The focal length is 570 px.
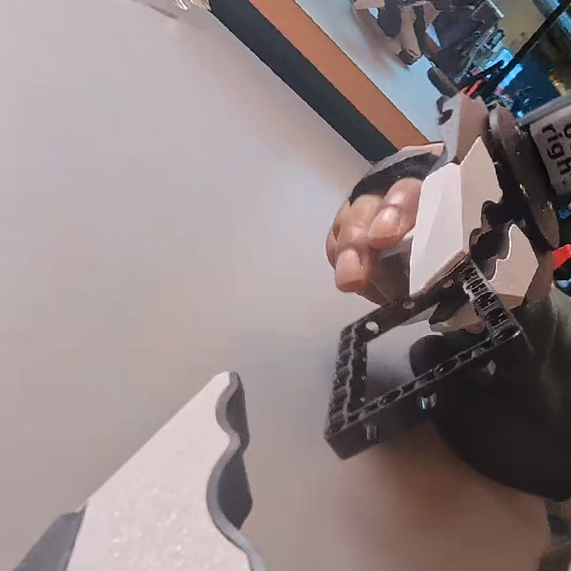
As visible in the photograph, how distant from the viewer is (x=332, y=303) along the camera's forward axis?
1.283 feet

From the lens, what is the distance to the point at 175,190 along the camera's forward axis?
14.47 inches

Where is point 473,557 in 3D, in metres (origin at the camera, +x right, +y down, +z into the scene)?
(0.100, 0.146, 0.274)

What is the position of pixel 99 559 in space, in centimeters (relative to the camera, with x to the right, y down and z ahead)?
(-2.6, 3.9, 8.2)

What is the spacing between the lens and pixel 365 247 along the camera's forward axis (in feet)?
0.826

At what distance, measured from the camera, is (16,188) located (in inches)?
11.17

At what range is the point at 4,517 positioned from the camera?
167 millimetres

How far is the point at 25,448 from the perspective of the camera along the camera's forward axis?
18.7 cm

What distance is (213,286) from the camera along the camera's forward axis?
0.319m

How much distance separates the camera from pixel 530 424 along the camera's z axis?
15.93 inches

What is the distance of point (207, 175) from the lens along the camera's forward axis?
41.0 cm
